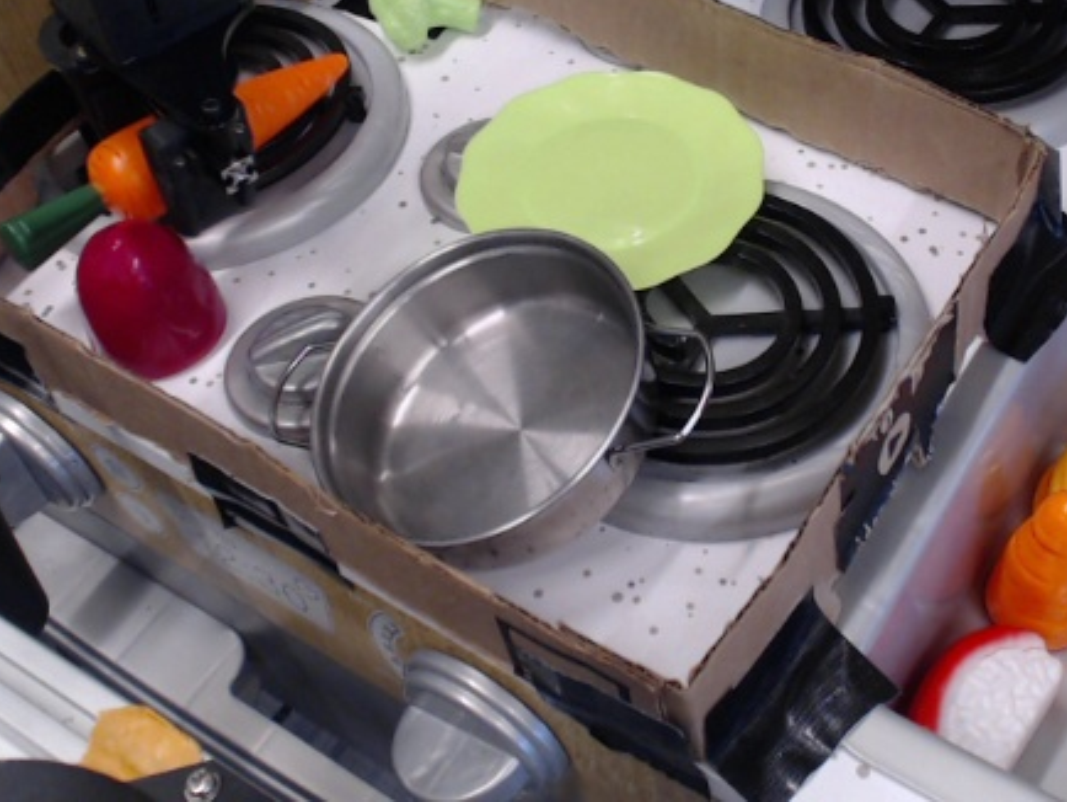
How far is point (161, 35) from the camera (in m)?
0.429
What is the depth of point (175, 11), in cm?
42.7
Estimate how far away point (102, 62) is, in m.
0.429
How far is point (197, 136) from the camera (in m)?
0.416
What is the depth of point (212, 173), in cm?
43.1
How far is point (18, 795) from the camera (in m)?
0.274
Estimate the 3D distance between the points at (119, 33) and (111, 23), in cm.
0.5
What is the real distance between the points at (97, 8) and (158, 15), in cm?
1.9
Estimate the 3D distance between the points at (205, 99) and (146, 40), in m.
0.026
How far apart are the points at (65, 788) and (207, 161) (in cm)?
19.8
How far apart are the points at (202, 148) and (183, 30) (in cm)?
3.5
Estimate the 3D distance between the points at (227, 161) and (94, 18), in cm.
5.3
